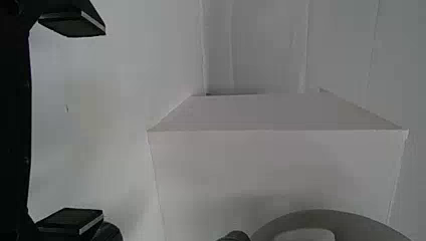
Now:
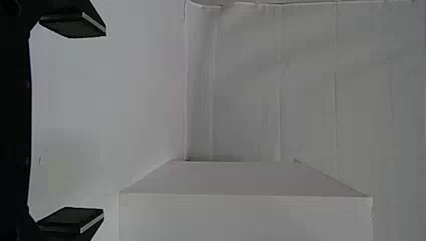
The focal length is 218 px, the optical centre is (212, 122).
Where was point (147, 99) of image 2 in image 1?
[160, 32]
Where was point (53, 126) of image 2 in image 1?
[68, 70]
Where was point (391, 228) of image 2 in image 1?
[413, 153]
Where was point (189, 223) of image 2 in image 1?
[215, 157]
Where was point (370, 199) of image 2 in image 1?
[406, 131]
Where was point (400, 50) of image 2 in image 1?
out of view
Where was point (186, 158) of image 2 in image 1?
[206, 92]
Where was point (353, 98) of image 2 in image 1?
[399, 14]
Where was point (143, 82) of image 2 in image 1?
[154, 12]
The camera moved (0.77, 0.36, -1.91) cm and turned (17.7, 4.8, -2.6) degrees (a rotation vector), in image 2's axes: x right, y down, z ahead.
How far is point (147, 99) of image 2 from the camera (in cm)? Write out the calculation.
In image 1: (160, 32)
Lens distortion: small
With the camera's turn undone = (160, 32) rotated by (-17.7, -4.8, 2.6) degrees = (147, 100)
Disparity in y = 100 - 99 = 1 px, too small to triangulate
Depth by eye ~ 49.5 cm
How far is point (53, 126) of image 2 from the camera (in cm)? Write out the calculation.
In image 1: (68, 70)
Lens distortion: small
With the camera's turn undone = (68, 70) rotated by (-17.7, -4.8, 2.6) degrees = (46, 130)
Disparity in x = 46 - 53 = -7 px, too small to triangulate
Depth by eye ~ 22.8 cm
